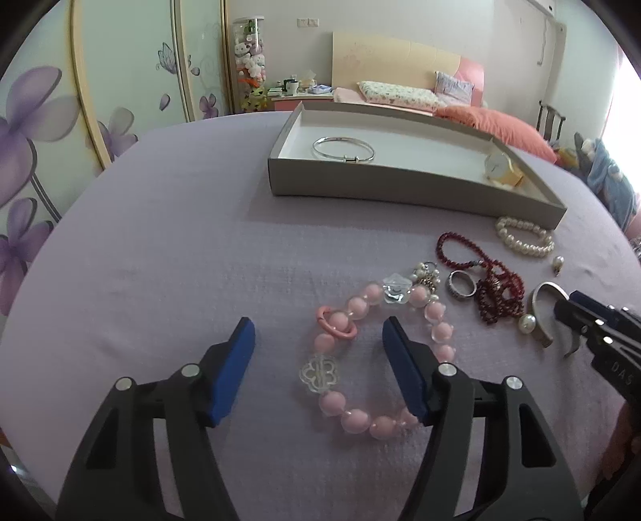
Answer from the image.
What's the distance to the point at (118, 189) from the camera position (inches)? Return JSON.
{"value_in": 8.9}
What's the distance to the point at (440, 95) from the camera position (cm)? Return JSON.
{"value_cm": 157.9}
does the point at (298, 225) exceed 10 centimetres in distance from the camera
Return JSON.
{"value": true}
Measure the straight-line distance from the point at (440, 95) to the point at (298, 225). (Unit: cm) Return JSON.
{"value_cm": 225.7}
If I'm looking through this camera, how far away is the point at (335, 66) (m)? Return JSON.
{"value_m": 1.559}
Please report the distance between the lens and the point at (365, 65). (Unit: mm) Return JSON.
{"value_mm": 1551}
